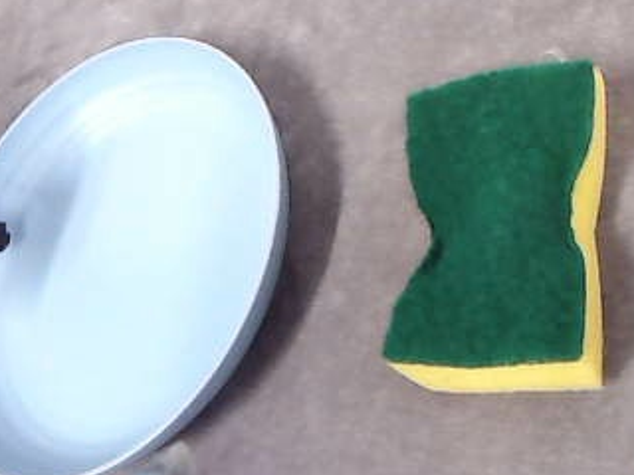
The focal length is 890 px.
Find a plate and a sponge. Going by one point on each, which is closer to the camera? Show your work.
Plate: at (78, 345), depth ≈ 39.7 cm
Sponge: at (496, 315), depth ≈ 26.6 cm
Compare the depths: 26.6 < 39.7
Closer to the camera: sponge
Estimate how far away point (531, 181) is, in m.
0.275
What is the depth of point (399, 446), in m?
0.306
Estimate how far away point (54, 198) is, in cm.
43.7
